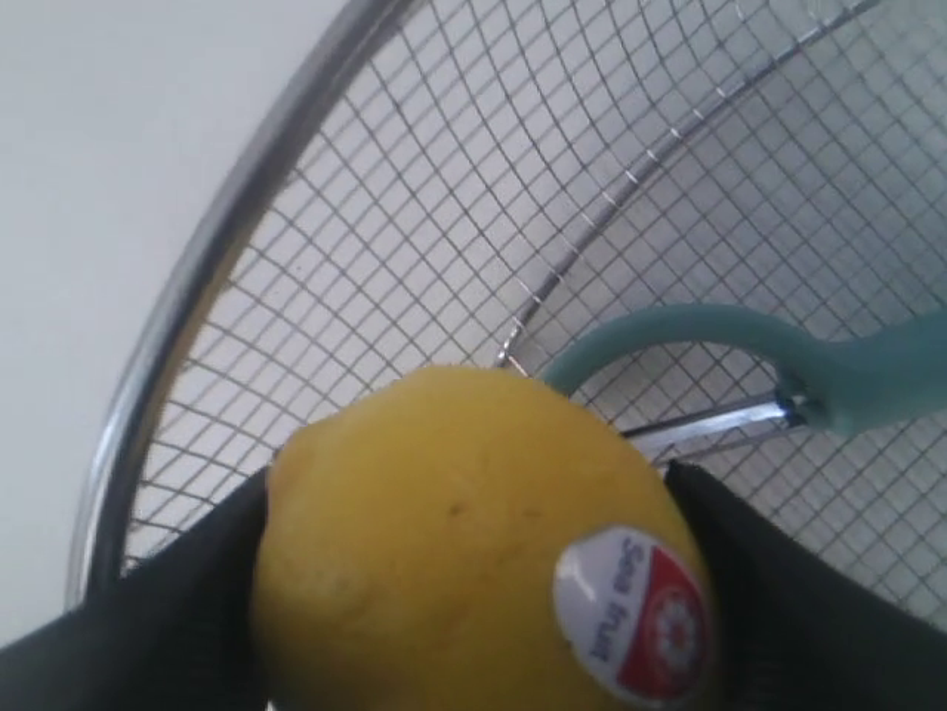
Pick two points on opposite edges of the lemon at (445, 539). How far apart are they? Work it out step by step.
Actual size ~ 5.2 cm
Edges: (262, 539), (691, 539)
Apparent size = 691 - 262 = 429 px
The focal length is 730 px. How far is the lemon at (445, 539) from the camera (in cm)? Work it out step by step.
Depth = focal length * actual size / apparent size = 730 * 5.2 / 429 = 8.8 cm
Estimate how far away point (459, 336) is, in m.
0.17
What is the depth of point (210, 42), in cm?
17.6
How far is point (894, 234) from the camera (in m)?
0.16
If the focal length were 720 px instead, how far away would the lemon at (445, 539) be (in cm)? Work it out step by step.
Depth = focal length * actual size / apparent size = 720 * 5.2 / 429 = 8.7 cm
